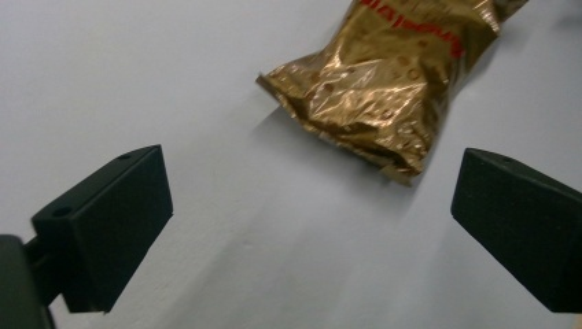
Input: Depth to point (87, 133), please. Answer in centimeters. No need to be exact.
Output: Approximately 17 cm.
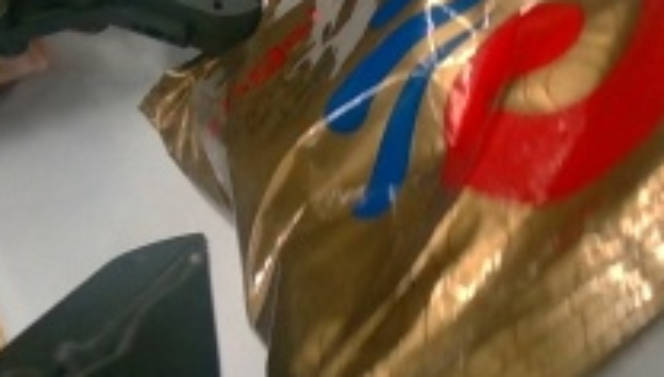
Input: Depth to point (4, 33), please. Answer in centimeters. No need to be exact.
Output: Approximately 20 cm.
